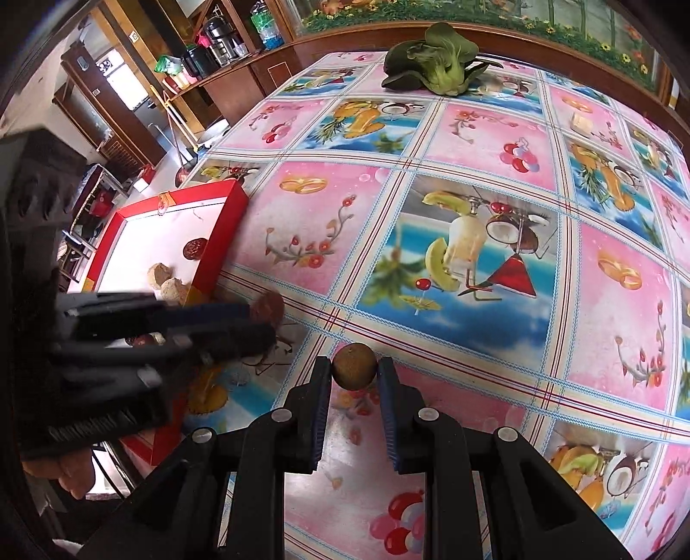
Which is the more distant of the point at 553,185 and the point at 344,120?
The point at 344,120

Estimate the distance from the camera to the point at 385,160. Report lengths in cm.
21.9 cm

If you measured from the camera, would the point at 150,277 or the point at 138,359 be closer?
The point at 138,359

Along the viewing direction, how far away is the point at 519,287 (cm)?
14.7 cm

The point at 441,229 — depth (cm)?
17.7 cm

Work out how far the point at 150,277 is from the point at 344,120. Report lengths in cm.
27.3 cm

